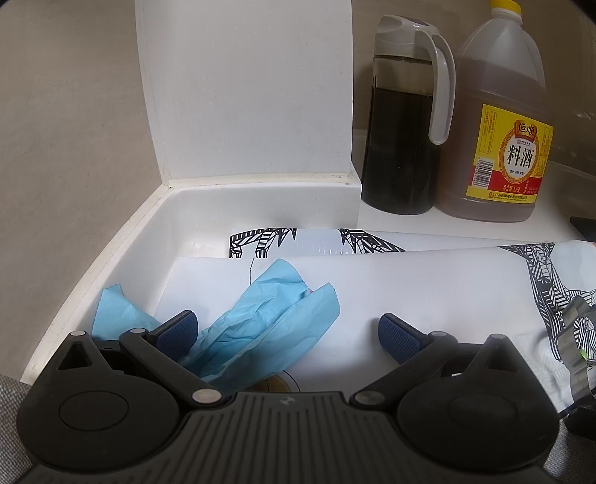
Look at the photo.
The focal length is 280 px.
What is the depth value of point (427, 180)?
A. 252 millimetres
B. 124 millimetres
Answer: A
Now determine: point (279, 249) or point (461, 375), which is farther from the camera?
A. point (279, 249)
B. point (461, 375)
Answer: A
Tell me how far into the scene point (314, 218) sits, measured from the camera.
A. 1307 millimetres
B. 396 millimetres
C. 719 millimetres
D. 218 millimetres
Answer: D
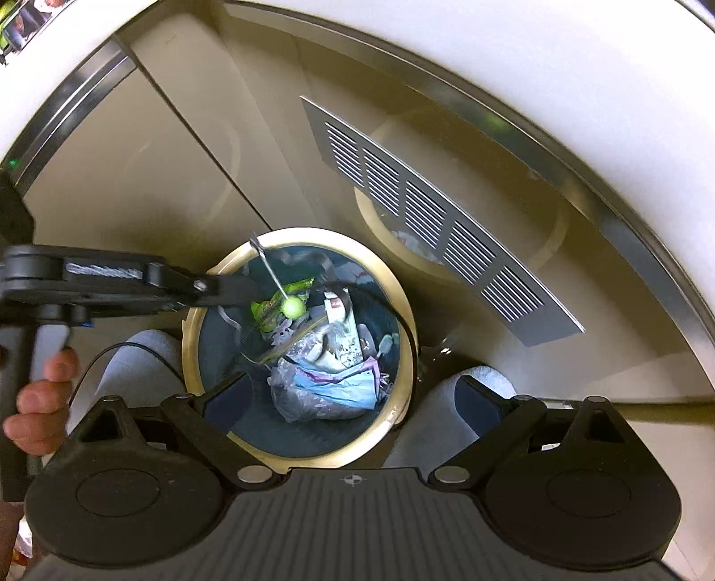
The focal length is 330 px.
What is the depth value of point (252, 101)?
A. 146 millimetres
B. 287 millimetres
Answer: B
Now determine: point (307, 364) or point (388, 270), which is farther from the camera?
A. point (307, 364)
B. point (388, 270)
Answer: A
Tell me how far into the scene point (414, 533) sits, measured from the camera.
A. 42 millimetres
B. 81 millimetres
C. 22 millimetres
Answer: A
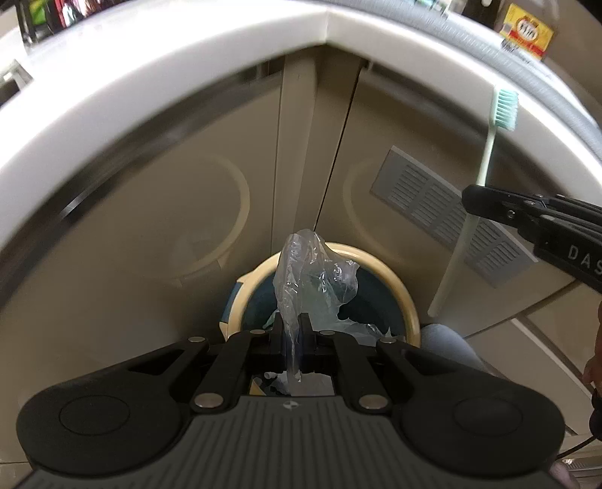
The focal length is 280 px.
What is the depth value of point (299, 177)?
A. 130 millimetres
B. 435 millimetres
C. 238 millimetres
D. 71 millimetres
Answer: B
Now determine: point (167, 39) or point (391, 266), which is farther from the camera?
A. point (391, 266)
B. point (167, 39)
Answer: A
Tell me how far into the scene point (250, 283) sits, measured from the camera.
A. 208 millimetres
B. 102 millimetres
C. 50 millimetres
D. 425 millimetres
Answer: D
